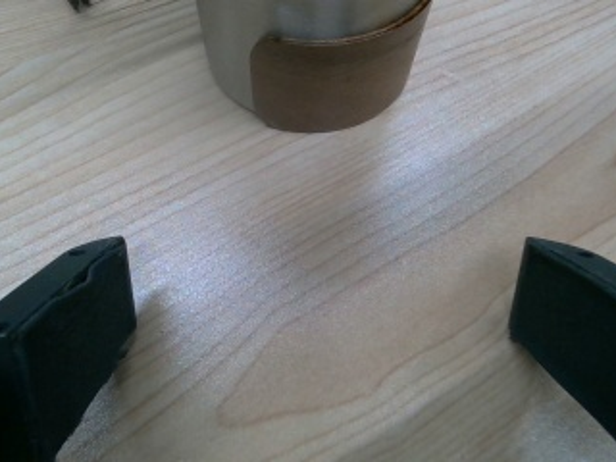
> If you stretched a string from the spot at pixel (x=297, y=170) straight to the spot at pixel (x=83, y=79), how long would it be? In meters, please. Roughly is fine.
0.08m
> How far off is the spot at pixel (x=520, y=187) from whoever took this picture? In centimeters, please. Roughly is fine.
12cm
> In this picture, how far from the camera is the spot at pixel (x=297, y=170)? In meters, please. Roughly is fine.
0.12m
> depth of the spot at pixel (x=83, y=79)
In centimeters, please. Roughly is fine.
13cm
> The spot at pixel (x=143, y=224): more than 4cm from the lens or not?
yes
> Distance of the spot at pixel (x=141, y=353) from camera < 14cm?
yes
